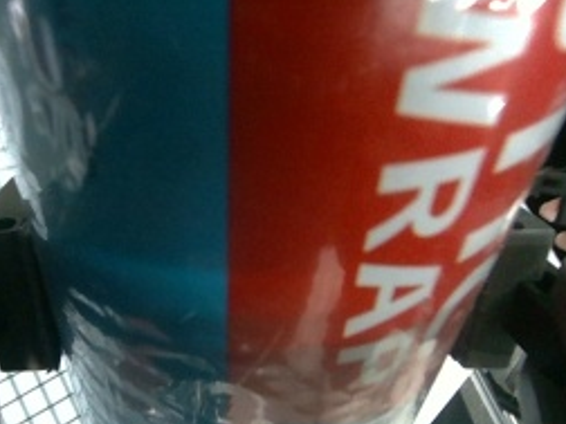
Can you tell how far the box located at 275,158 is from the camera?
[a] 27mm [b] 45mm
b
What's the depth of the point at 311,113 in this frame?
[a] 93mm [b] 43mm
b
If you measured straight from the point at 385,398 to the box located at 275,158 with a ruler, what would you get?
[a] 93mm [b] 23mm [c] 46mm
c
